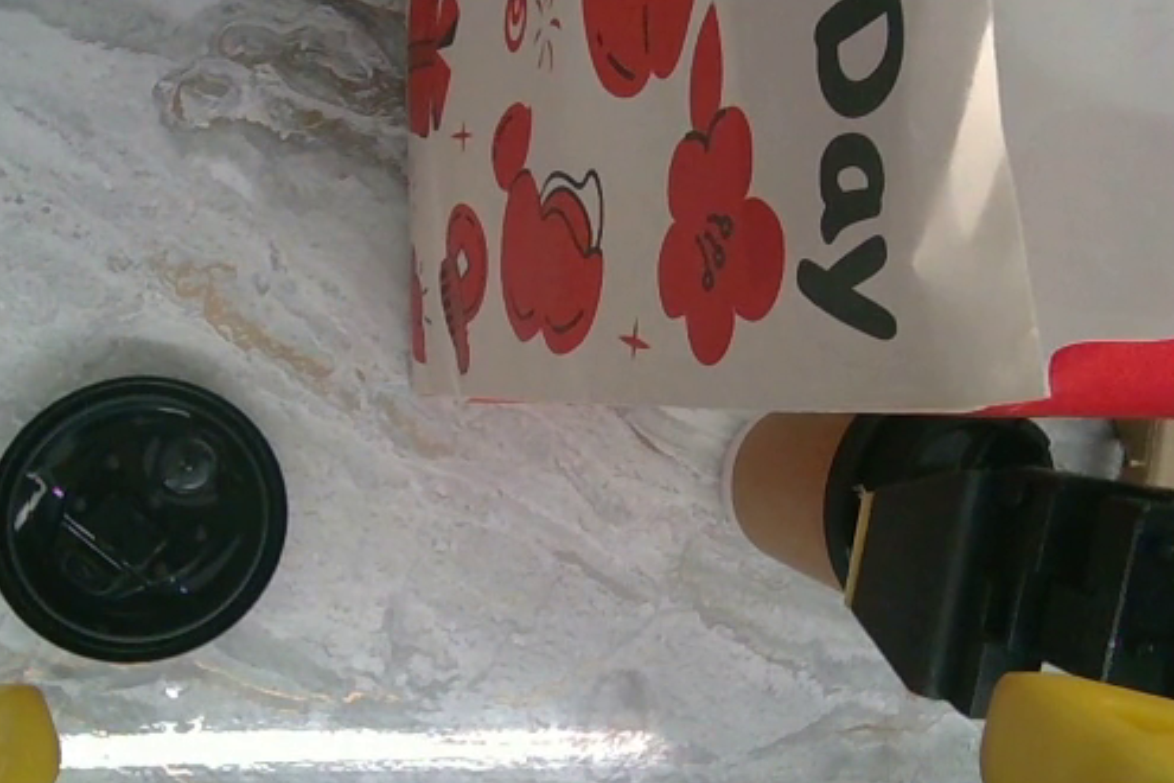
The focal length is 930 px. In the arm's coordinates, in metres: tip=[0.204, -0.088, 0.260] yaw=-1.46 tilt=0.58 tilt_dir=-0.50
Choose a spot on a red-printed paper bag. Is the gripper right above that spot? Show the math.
Red-printed paper bag: pixel (679, 98)
Spot straight below the gripper: (269, 503)
Error right in the picture ~ 0.047 m
Error up in the picture ~ 0.083 m
Picture right, in the arm's axes = (cos(yaw), sin(yaw)) = (cos(-1.46), sin(-1.46)) = (0.111, -0.994)
Picture up, in the arm's axes = (-sin(yaw), cos(yaw)) = (0.994, 0.111)
Move = error right * picture right + error up * picture up = 0.047 * (0.111, -0.994) + 0.083 * (0.994, 0.111) = (0.088, -0.038) m
New position = tip + move = (0.204, -0.088) + (0.088, -0.038) = (0.292, -0.126) m
Distance to move = sqrt(0.088**2 + (-0.038)**2) = 0.096 m
Lined up (within 0.02 m)? 0.096 >= 0.02, so no
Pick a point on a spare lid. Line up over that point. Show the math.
Spare lid: pixel (136, 520)
Spot straight below the gripper: (269, 503)
Error right in the picture ~ -0.042 m
Error up in the picture ~ -0.005 m
Picture right, in the arm's axes = (cos(yaw), sin(yaw)) = (cos(-1.46), sin(-1.46)) = (0.111, -0.994)
Picture up, in the arm's axes = (-sin(yaw), cos(yaw)) = (0.994, 0.111)
Move = error right * picture right + error up * picture up = -0.042 * (0.111, -0.994) + (-0.005) * (0.994, 0.111) = (-0.010, 0.041) m
New position = tip + move = (0.204, -0.088) + (-0.010, 0.041) = (0.194, -0.047) m
Distance to move = sqrt((-0.010)**2 + 0.041**2) = 0.042 m
Already lined up (within 0.02 m)? 0.042 >= 0.02, so no
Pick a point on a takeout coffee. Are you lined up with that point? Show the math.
Takeout coffee: pixel (786, 497)
Spot straight below the gripper: (269, 503)
Error right in the picture ~ 0.181 m
Error up in the picture ~ -0.001 m
Picture right, in the arm's axes = (cos(yaw), sin(yaw)) = (cos(-1.46), sin(-1.46)) = (0.111, -0.994)
Picture up, in the arm's axes = (-sin(yaw), cos(yaw)) = (0.994, 0.111)
Move = error right * picture right + error up * picture up = 0.181 * (0.111, -0.994) + (-0.001) * (0.994, 0.111) = (0.019, -0.180) m
New position = tip + move = (0.204, -0.088) + (0.019, -0.180) = (0.223, -0.268) m
Distance to move = sqrt(0.019**2 + (-0.180)**2) = 0.181 m
Lined up (within 0.02 m)? 0.181 >= 0.02, so no
